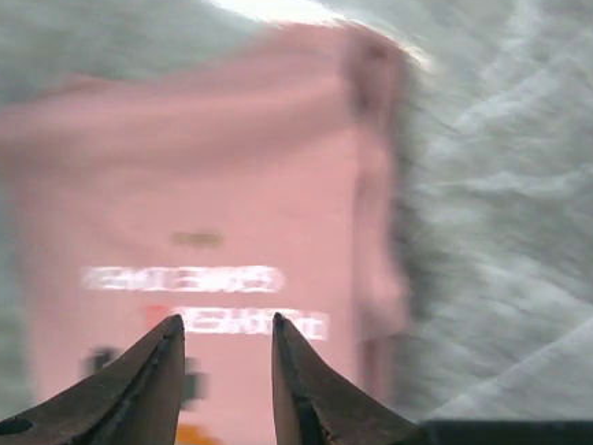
Query: How far am I from the wrinkled pink cloth @ (217, 193), measured at the fingertips? Tell me briefly.
Result: Around 13.6 cm to the wrinkled pink cloth @ (217, 193).
